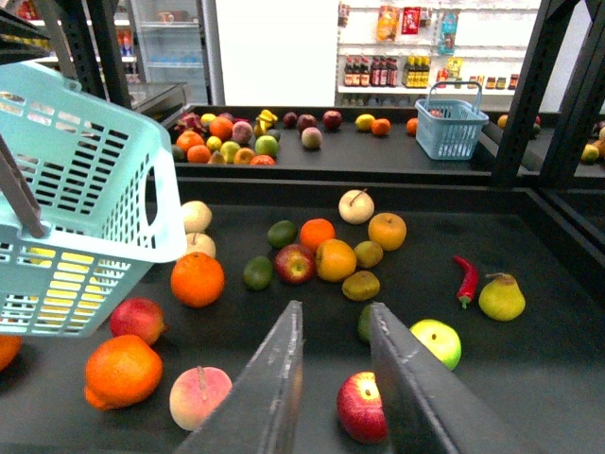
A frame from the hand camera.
Would the red apple @ (295, 260) go between two walls 20cm apart?
yes

